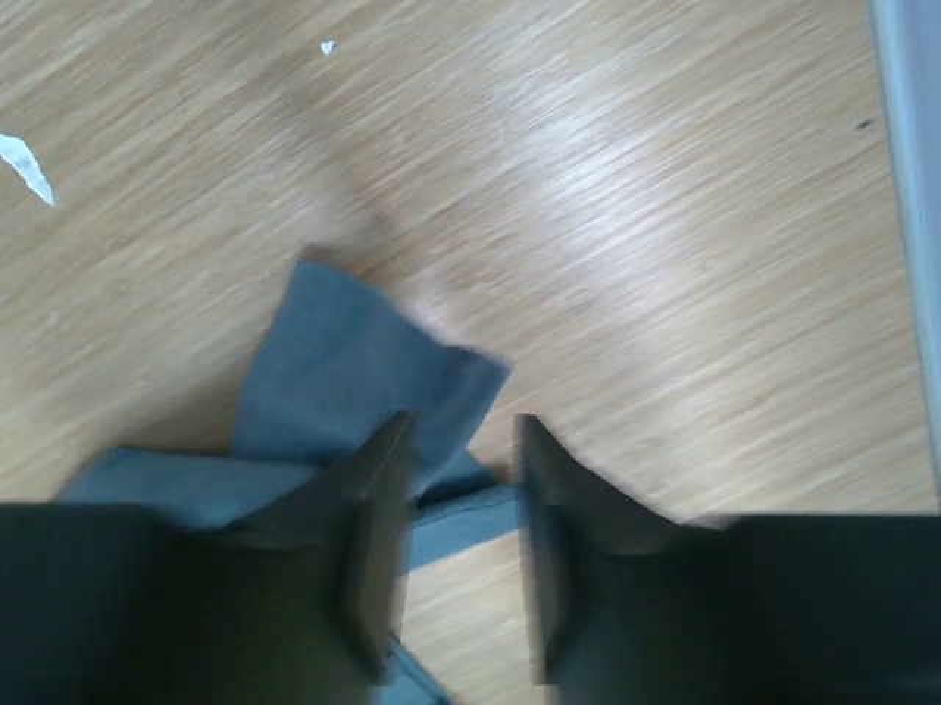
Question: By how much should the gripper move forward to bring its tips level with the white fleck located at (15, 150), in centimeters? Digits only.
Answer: 10.2

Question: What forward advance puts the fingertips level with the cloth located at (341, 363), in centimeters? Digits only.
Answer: 7.2

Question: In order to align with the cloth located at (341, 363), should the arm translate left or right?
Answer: left

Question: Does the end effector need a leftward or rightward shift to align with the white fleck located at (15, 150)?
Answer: left

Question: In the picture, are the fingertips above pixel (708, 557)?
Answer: yes

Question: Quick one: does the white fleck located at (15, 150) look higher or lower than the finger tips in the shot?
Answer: higher

